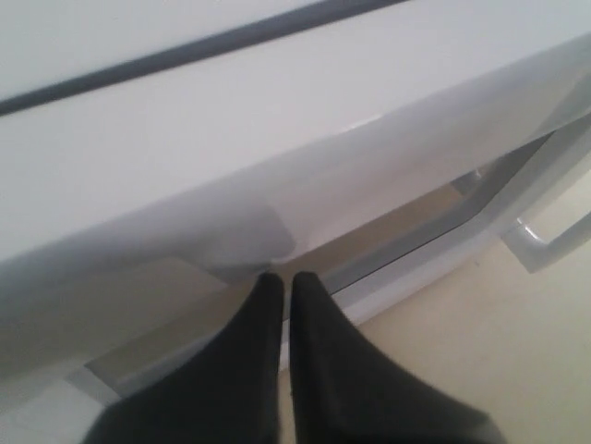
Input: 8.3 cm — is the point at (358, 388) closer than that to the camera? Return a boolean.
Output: true
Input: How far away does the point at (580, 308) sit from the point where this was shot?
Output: 35.8 cm
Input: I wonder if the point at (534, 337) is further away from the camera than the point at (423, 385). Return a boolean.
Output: true
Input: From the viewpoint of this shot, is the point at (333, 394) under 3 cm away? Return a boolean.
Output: false
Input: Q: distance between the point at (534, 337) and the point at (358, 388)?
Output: 33.4 cm
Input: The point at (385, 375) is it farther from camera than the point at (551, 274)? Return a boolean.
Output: false
